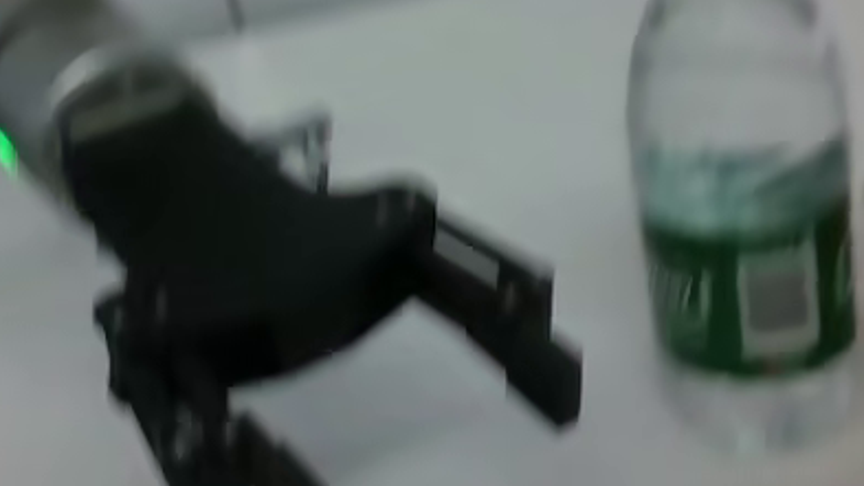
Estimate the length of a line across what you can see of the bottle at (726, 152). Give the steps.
True span ≈ 5.7 cm
Edges: (632, 162), (846, 141)
Apparent span = √((846 - 632)² + (162 - 141)²) = 215 px
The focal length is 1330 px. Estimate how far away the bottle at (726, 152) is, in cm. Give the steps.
Depth = focal length · true span / apparent span = 1330 · 5.7 / 215 = 35.3 cm
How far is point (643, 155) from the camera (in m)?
0.374
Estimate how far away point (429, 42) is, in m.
0.750
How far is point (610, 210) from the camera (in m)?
0.547
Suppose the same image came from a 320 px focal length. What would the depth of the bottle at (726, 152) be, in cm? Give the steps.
Depth = focal length · true span / apparent span = 320 · 5.7 / 215 = 8.5 cm
